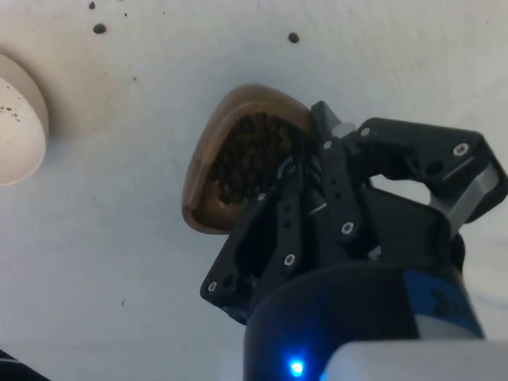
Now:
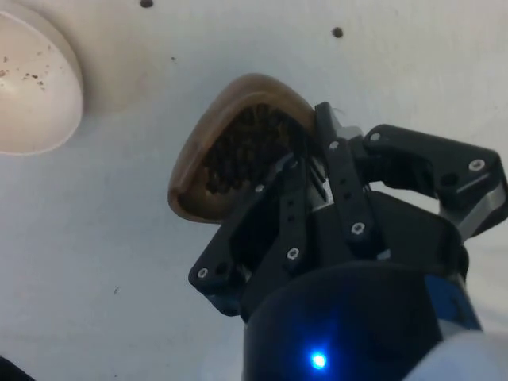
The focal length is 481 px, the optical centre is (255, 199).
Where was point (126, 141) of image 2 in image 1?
[106, 162]
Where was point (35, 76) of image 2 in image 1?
[9, 109]
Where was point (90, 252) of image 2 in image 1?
[93, 268]
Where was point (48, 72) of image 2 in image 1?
[20, 104]
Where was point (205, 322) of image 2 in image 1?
[216, 329]
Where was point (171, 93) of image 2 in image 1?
[140, 112]
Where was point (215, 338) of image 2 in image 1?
[228, 344]
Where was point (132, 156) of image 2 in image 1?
[114, 176]
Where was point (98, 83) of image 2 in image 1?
[69, 110]
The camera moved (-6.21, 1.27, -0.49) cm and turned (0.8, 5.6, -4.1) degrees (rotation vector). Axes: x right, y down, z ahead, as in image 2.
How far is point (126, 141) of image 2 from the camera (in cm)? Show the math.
In image 1: (106, 162)
Lens distortion: small
Corrected for the turn = (106, 162) rotated by (-0.8, -5.6, 4.1) degrees = (56, 155)
Parallax in x = 56 - 126 = -70 px
Pixels from centre = 56 - 255 = -199 px
Depth = (focal length * move right - pixels from centre * move ahead) / parallax = (481 * (-6.21) - (-199) * (-0.49)) / (-70) = (-2987.01 - 97.51) / (-70) = -3084.52 / (-70) = 44.1 cm
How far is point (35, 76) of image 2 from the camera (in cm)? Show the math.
In image 1: (9, 109)
Lens distortion: small
Corrected for the turn = (9, 109) rotated by (-0.8, -5.6, 4.1) degrees = (-45, 91)
Parallax in x = -45 - 35 = -80 px
Pixels from centre = -45 - 255 = -300 px
Depth = (focal length * move right - pixels from centre * move ahead) / parallax = (481 * (-6.21) - (-300) * (-0.49)) / (-80) = (-2987.01 - 147) / (-80) = -3134.01 / (-80) = 39.2 cm
